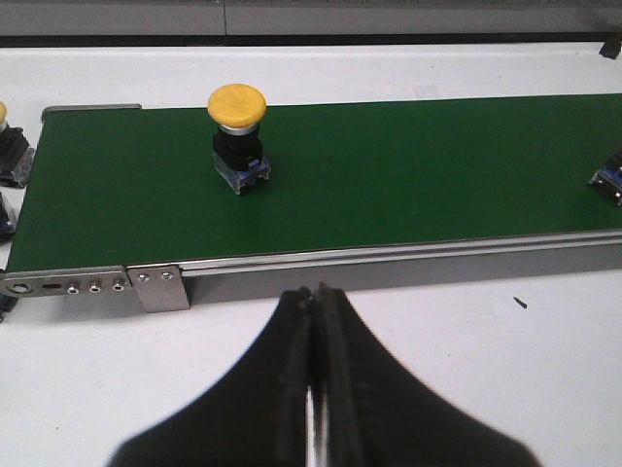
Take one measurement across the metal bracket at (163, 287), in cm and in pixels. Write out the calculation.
Actual size ≈ 3.2 cm
Endpoints: (136, 290), (183, 286)
Size in the image = √((183 − 136)² + (290 − 286)²) = 47 px
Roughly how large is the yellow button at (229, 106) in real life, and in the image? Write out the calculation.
Actual size ≈ 3.6 cm
Endpoints: (208, 106), (265, 106)
Size in the image = 265 − 208 = 57 px
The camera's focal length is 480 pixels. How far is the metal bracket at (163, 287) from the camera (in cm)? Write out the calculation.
Depth = focal length × actual size ÷ size in the image = 480 × 3.2 ÷ 47 = 32.7 cm
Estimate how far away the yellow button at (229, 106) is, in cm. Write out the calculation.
Depth = focal length × actual size ÷ size in the image = 480 × 3.6 ÷ 57 = 30.3 cm
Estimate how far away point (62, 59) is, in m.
0.53
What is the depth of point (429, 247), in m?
0.35
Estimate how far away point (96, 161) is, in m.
0.37
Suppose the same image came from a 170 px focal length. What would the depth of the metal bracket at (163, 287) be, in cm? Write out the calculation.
Depth = focal length × actual size ÷ size in the image = 170 × 3.2 ÷ 47 = 11.6 cm
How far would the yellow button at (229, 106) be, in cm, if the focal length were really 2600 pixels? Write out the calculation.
Depth = focal length × actual size ÷ size in the image = 2600 × 3.6 ÷ 57 = 164.2 cm
